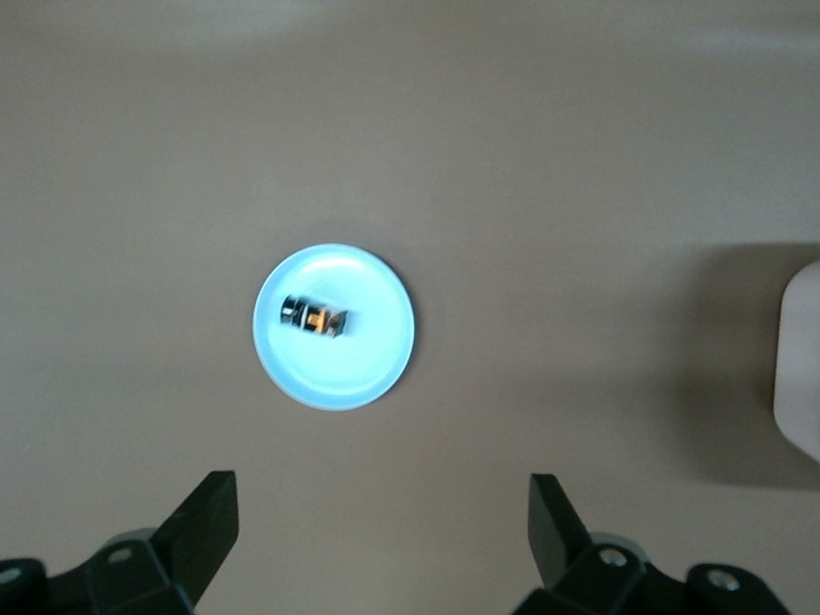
The estimated depth of the orange switch at (317, 317) from the camera is 53.7 centimeters.
Measured in 3D, the distance from the white box at (801, 365) to the light blue plate at (340, 374) is 45.5 centimeters.
The light blue plate at (340, 374) is approximately 18.5 centimeters in width.
Measured from the camera, the white box at (801, 365) is 44.8 centimeters away.
